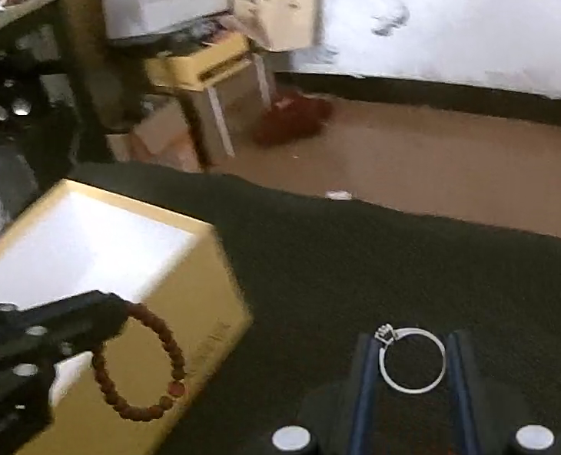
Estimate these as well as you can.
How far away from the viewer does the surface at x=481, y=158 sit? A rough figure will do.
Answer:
About 129 cm from the camera.
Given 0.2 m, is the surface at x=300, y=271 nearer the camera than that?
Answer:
No.
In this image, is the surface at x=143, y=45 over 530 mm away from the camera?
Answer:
Yes.
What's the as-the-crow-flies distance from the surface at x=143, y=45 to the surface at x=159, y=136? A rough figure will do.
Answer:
About 27 cm.
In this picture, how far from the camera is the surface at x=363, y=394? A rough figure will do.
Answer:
9 cm or so.
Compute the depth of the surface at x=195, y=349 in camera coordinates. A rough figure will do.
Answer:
Close to 35 cm.
